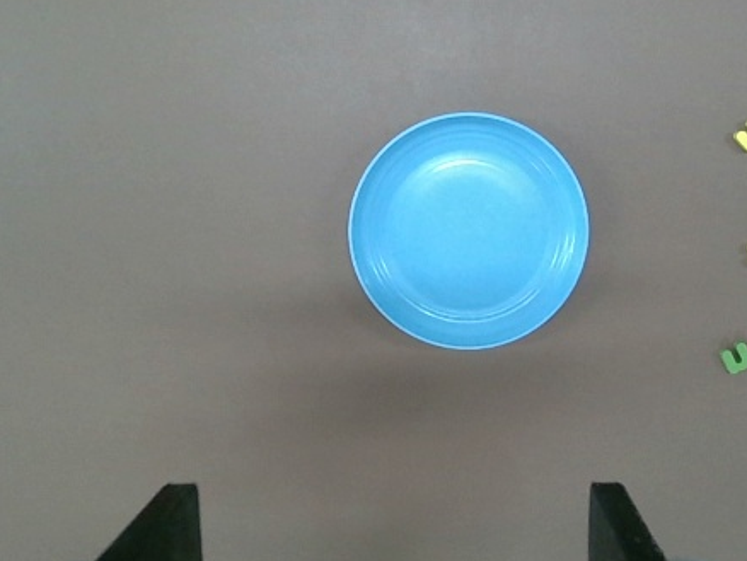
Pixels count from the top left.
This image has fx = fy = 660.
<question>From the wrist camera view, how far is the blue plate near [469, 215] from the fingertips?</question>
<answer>41.0 centimeters</answer>
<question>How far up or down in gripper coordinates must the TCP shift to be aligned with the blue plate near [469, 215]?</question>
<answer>5.4 centimeters up</answer>
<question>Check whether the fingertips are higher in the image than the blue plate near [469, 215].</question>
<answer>no</answer>
